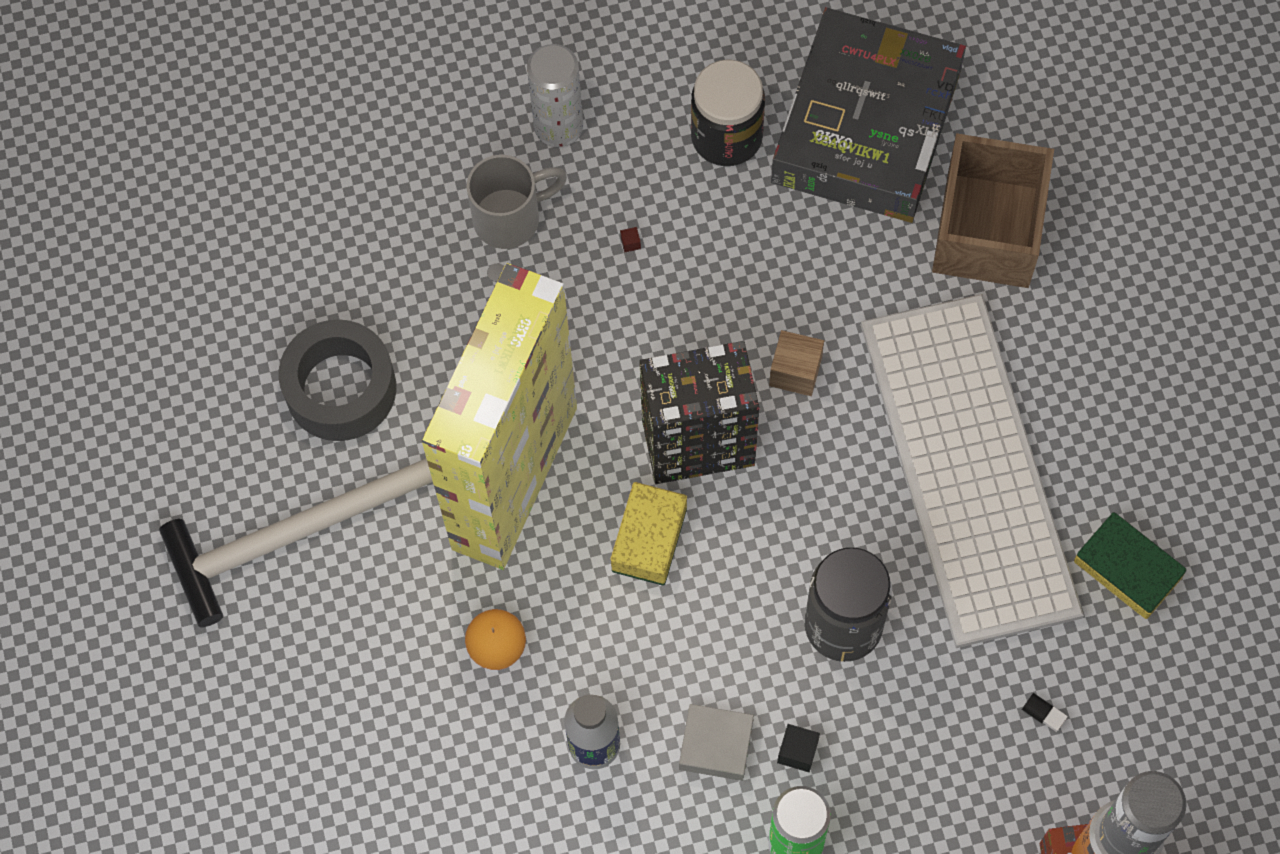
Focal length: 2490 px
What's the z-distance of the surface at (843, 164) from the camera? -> 2.59 metres
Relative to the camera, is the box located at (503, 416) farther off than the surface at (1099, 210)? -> no
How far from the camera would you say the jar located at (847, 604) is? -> 2.33 metres
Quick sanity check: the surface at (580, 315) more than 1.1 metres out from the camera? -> yes
